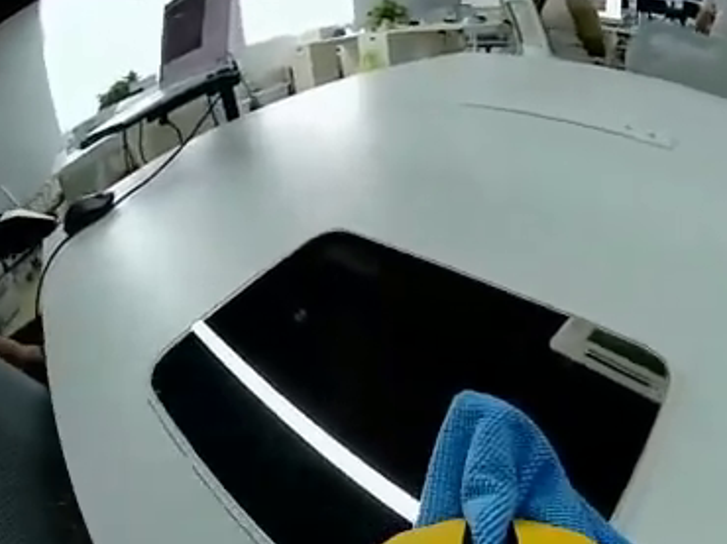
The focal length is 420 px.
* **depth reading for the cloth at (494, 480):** 10 cm
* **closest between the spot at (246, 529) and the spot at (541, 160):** The spot at (246, 529)
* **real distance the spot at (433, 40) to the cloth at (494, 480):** 451 cm
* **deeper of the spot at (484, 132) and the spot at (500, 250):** The spot at (484, 132)
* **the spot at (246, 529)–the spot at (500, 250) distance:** 20 cm
